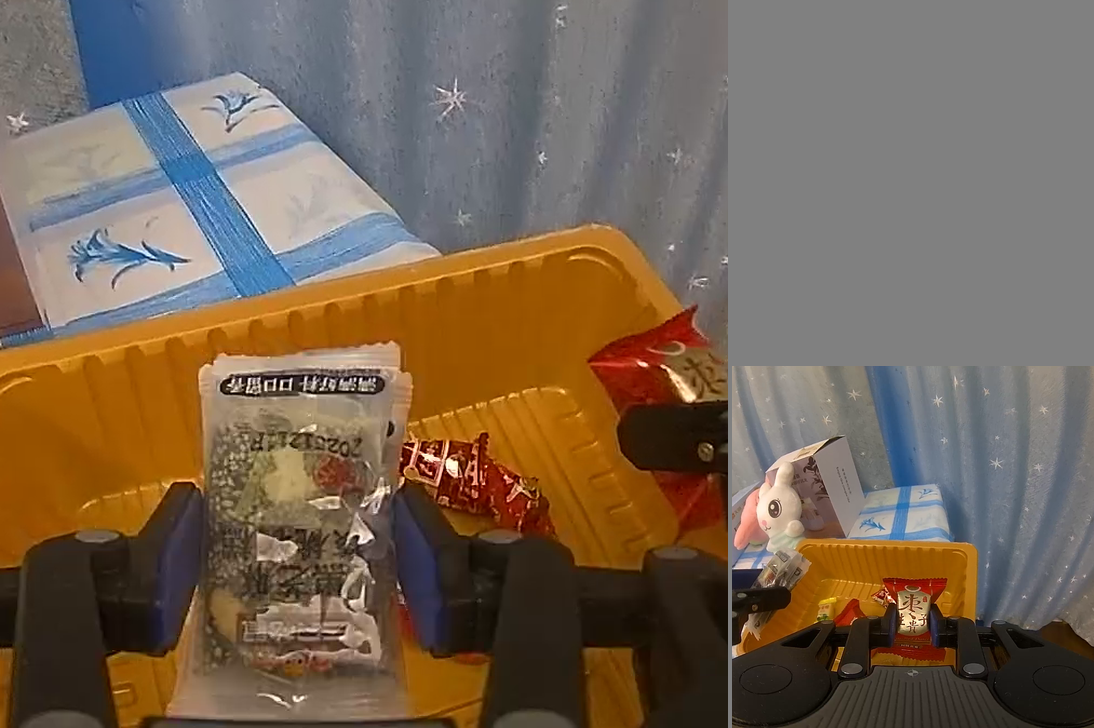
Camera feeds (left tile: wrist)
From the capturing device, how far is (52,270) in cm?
40.5

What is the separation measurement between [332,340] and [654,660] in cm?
23.0

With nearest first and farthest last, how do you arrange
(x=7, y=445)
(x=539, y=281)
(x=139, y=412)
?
(x=7, y=445) → (x=139, y=412) → (x=539, y=281)

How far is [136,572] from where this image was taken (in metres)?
0.100

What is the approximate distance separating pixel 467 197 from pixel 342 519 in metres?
0.575

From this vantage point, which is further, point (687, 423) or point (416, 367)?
point (416, 367)

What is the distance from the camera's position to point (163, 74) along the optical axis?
544 mm

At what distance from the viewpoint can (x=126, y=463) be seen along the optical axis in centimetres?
30.8

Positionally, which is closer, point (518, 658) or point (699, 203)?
point (518, 658)

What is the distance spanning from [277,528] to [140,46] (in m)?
0.479

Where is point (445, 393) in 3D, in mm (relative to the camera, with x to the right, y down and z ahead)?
(34, 13, 340)

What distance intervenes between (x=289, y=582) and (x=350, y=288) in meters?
0.172

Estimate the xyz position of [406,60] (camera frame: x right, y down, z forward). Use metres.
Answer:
(0.034, -0.223, 0.567)

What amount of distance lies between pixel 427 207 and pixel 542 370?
371 mm

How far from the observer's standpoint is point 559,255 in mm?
320

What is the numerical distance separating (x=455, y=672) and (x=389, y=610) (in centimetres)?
14.8

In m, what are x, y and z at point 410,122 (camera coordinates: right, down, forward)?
(0.038, -0.188, 0.613)

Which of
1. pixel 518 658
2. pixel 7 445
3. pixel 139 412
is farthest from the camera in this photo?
pixel 139 412

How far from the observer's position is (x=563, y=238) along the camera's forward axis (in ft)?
1.059

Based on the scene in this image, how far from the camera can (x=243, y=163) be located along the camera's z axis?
473 millimetres

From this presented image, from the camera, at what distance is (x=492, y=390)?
347 millimetres

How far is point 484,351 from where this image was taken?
0.334 m

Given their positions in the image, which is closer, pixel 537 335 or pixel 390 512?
pixel 390 512
